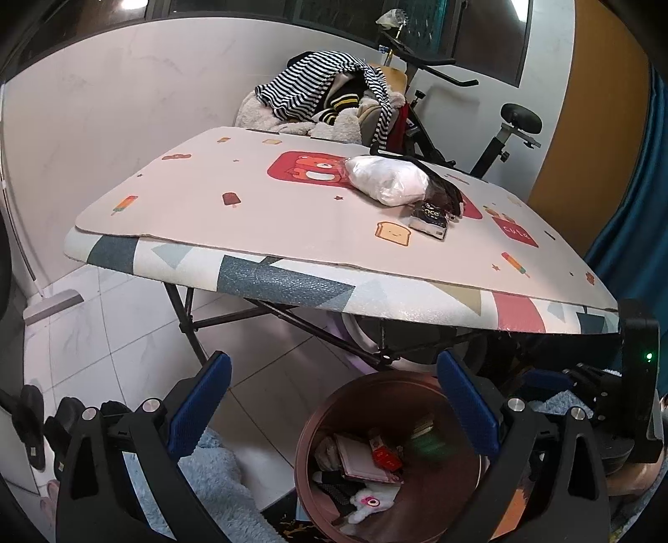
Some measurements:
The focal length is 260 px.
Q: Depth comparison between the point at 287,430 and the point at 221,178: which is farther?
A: the point at 287,430
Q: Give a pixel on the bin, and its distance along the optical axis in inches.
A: 317,418, 10in
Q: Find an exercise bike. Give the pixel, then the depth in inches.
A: 501,138, 33in
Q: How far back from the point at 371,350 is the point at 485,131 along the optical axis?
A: around 22in
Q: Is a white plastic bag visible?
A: yes
